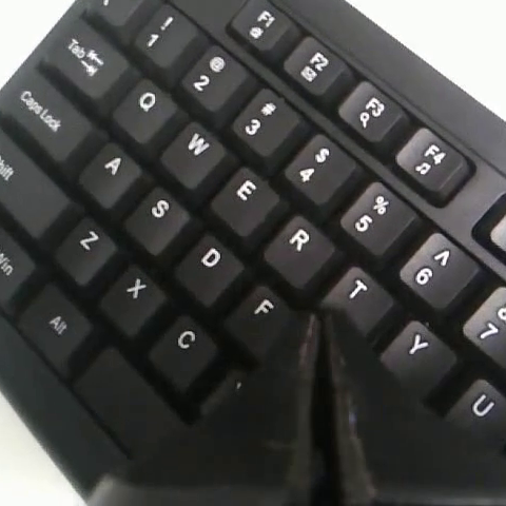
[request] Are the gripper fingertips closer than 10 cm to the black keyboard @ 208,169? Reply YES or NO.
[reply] YES.
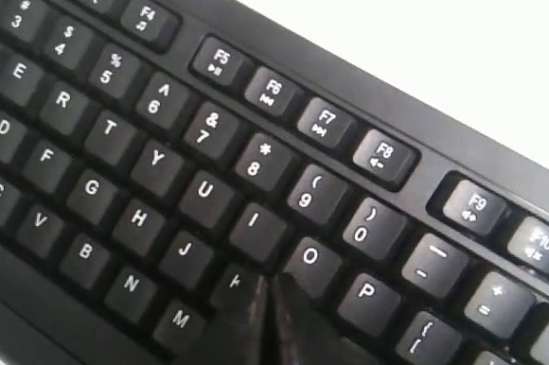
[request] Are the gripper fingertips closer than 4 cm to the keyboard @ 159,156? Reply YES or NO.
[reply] NO.
